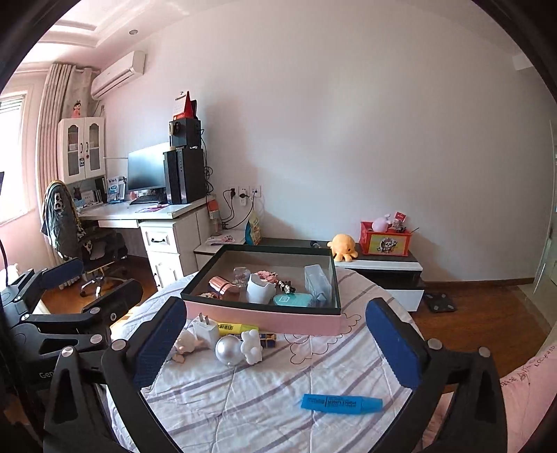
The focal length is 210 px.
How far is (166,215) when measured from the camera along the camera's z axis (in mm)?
1129

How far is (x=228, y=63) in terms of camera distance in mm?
1233

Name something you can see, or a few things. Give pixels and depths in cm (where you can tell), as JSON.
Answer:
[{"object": "wall-mounted air conditioner", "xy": [118, 73]}, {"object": "yellow plush toy", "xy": [343, 246], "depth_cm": 124.3}, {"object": "floor", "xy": [480, 314]}, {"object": "white desk", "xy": [164, 213], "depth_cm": 114.9}, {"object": "bed", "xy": [244, 401], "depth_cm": 21.6}, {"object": "black computer tower", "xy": [186, 174], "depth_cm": 127.5}]

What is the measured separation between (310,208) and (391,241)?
0.611 m

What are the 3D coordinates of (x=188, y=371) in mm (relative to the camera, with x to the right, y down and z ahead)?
(-126, 195, 254)

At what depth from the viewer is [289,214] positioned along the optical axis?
154.9 cm

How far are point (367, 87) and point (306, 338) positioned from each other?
1.574 m

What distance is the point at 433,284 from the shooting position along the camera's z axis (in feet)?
4.792

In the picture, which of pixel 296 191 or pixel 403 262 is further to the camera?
pixel 296 191

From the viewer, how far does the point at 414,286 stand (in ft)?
3.710

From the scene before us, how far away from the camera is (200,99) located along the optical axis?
4.505 feet

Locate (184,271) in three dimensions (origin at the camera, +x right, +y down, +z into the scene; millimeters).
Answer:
(-571, 206, 1274)

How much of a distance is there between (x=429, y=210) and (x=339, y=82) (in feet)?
3.731

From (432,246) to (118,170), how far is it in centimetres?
303.6

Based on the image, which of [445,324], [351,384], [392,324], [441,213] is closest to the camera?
[392,324]

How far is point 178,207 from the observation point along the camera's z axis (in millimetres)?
1252

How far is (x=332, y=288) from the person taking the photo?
389 millimetres

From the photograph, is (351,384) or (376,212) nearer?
(351,384)
